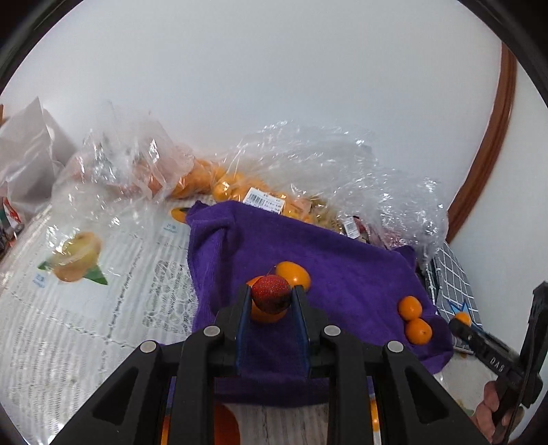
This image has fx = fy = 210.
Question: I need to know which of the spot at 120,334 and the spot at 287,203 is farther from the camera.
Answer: The spot at 287,203

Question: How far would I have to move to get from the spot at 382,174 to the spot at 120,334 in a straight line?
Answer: 44.6 centimetres

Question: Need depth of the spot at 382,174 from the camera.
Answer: 34.9 centimetres

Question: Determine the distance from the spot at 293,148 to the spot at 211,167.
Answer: 14.2 centimetres

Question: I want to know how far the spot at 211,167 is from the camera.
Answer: 31.6 centimetres

